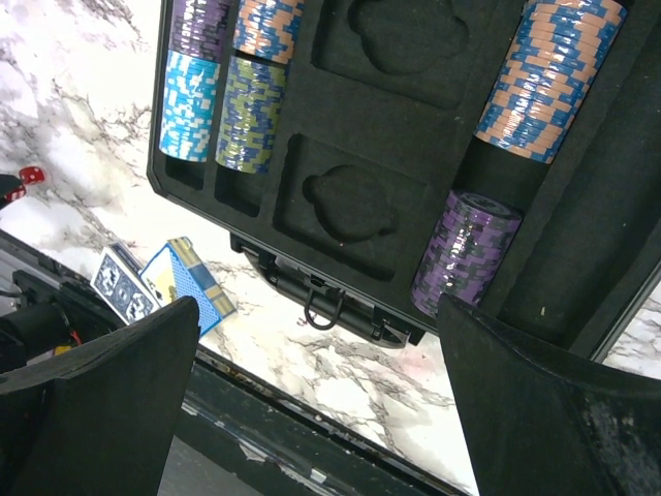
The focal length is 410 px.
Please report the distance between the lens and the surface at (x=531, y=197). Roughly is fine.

roughly 9 inches

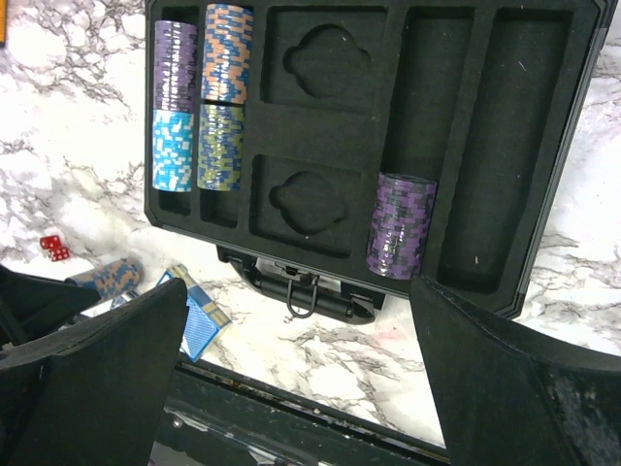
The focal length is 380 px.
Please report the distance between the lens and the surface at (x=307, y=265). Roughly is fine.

roughly 12 inches

